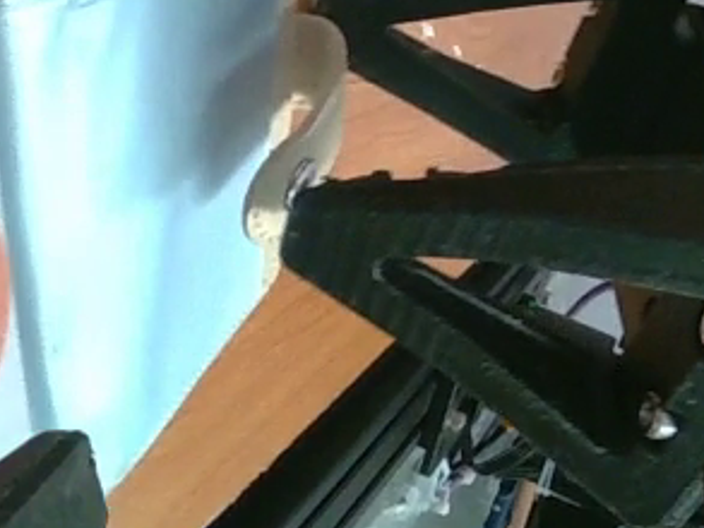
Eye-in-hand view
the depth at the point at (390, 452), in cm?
42.7
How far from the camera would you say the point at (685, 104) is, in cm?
19.6
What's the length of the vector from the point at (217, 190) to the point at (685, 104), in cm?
10.2
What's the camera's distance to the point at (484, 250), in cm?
13.4
